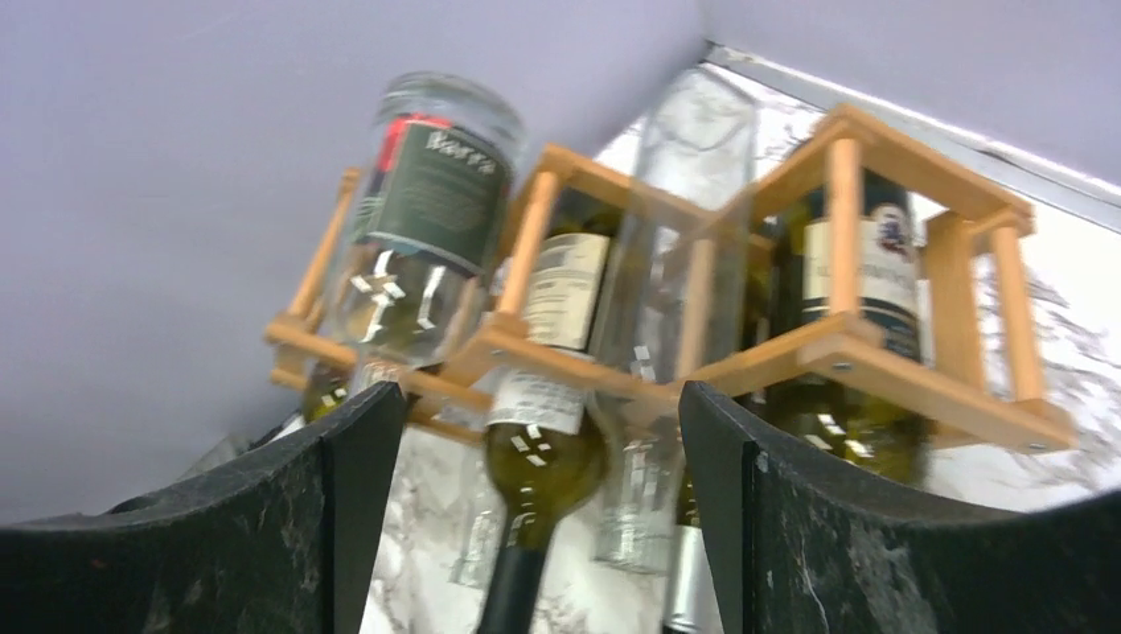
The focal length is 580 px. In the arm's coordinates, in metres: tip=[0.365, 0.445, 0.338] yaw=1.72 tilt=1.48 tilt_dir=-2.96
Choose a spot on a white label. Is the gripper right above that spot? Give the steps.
White label: pixel (562, 296)
Going straight down, the gripper lands at: (717, 591)
Error right in the image: about -0.042 m
Error up in the image: about 0.133 m
Image right, in the arm's axes = (cos(yaw), sin(yaw)) = (cos(1.72), sin(1.72)) = (-0.149, 0.989)
Image up, in the arm's axes = (-sin(yaw), cos(yaw)) = (-0.989, -0.149)
Move = error right * image right + error up * image up = -0.042 * (-0.149, 0.989) + 0.133 * (-0.989, -0.149) = (-0.125, -0.061) m
New position = tip + move = (0.365, 0.445) + (-0.125, -0.061) = (0.240, 0.384) m
Length of the move = sqrt((-0.125)^2 + (-0.061)^2) = 0.139 m
Lined up (within 0.02 m)? 0.139 >= 0.02, so no
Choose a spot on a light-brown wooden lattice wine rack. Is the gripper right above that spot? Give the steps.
Light-brown wooden lattice wine rack: pixel (830, 349)
Going straight down, the gripper lands at: (717, 591)
Error right in the image: about 0.081 m
Error up in the image: about 0.043 m
Image right, in the arm's axes = (cos(yaw), sin(yaw)) = (cos(1.72), sin(1.72)) = (-0.149, 0.989)
Image up, in the arm's axes = (-sin(yaw), cos(yaw)) = (-0.989, -0.149)
Move = error right * image right + error up * image up = 0.081 * (-0.149, 0.989) + 0.043 * (-0.989, -0.149) = (-0.055, 0.074) m
New position = tip + move = (0.365, 0.445) + (-0.055, 0.074) = (0.310, 0.519) m
Length of the move = sqrt((-0.055)^2 + 0.074^2) = 0.092 m
Lined up (within 0.02 m)? 0.092 >= 0.02, so no
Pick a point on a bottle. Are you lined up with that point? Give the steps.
Bottle: pixel (542, 436)
Going straight down, the gripper lands at: (717, 591)
Error right in the image: about -0.059 m
Error up in the image: about 0.054 m
Image right, in the arm's axes = (cos(yaw), sin(yaw)) = (cos(1.72), sin(1.72)) = (-0.149, 0.989)
Image up, in the arm's axes = (-sin(yaw), cos(yaw)) = (-0.989, -0.149)
Move = error right * image right + error up * image up = -0.059 * (-0.149, 0.989) + 0.054 * (-0.989, -0.149) = (-0.045, -0.066) m
New position = tip + move = (0.365, 0.445) + (-0.045, -0.066) = (0.320, 0.379) m
Length of the move = sqrt((-0.045)^2 + (-0.066)^2) = 0.080 m
Lined up (within 0.02 m)? 0.080 >= 0.02, so no
